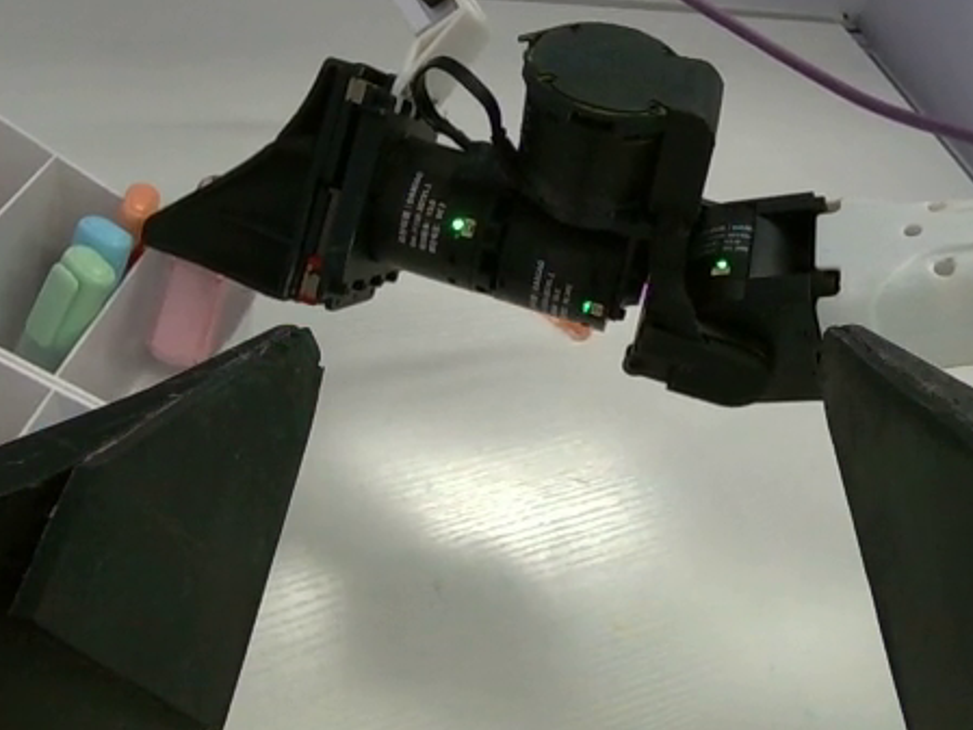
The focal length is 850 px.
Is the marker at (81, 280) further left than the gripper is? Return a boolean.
true
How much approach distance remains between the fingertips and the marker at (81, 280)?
12.4 cm
